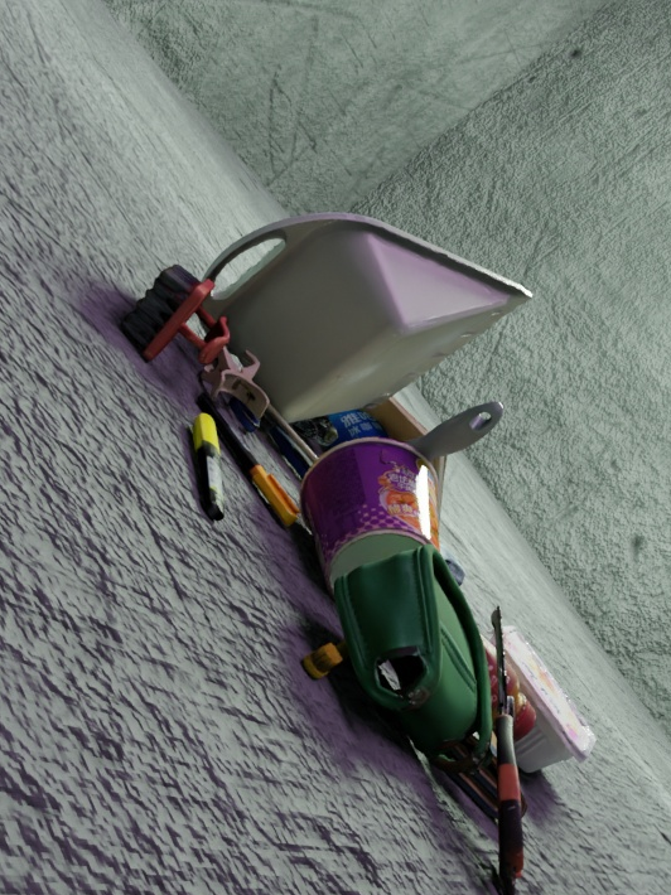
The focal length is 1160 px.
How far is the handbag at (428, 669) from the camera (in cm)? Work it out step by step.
Edges: (392, 554), (466, 767)
Actual size across the line of sight ≈ 14.4 cm
Size in the image = √((466 - 392)² + (767 - 554)²) = 225 px
Distance = focal length · actual size / size in the image = 1160 · 14.4 / 225 = 74.2 cm
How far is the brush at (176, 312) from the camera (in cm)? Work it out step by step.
Edges: (118, 325), (229, 326)
Actual size across the line of sight ≈ 8.4 cm
Size in the image = √((229 - 118)² + (326 - 325)²) = 111 px
Distance = focal length · actual size / size in the image = 1160 · 8.4 / 111 = 87.8 cm
